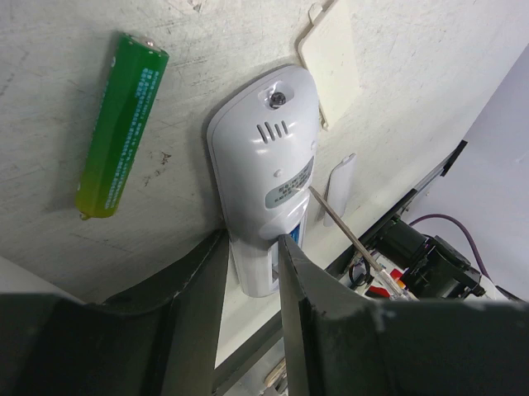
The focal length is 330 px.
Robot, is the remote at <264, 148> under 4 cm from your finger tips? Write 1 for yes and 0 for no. 0
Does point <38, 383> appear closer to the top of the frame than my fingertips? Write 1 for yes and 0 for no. 0
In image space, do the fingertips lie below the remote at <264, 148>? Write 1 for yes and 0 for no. 1
